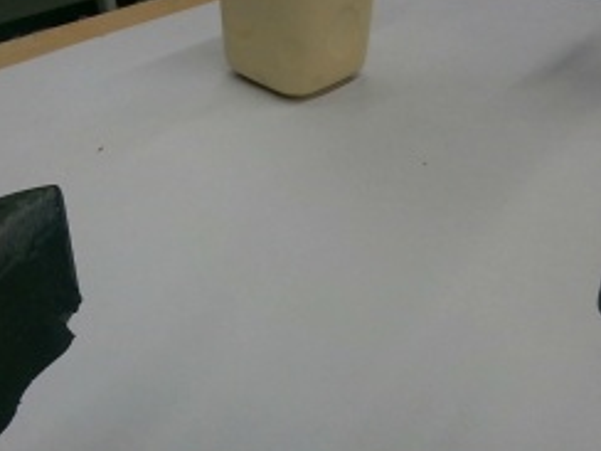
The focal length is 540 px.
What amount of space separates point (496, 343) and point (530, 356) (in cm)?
1.3

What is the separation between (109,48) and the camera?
420 millimetres

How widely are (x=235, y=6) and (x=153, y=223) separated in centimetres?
16.3

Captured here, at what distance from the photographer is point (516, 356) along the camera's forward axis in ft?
0.671

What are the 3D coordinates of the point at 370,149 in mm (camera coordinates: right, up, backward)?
(42, 45, -317)

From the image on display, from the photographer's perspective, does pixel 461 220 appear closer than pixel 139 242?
No

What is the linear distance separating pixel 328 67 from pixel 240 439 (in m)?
0.249

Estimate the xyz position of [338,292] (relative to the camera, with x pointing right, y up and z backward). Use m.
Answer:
(0.016, -0.028, -0.228)

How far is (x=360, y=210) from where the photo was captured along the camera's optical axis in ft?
0.889

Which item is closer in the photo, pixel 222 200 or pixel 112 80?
pixel 222 200

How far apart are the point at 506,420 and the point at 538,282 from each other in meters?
0.076

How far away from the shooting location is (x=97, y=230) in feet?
0.830

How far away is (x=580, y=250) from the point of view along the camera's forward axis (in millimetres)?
253

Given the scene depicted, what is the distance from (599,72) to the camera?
410 millimetres

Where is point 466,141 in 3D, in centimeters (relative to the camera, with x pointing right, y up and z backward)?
(10.2, 5.1, -32.7)

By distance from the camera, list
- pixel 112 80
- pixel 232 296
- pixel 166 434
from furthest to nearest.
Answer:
pixel 112 80 → pixel 232 296 → pixel 166 434

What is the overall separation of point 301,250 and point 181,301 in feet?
0.196

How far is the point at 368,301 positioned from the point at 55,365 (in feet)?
0.404

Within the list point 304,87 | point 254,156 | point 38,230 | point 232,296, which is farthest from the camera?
point 304,87

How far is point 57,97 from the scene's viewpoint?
35.5cm

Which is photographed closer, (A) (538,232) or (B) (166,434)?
(B) (166,434)

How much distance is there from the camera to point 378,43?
0.443 meters

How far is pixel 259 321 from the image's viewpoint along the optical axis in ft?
0.701
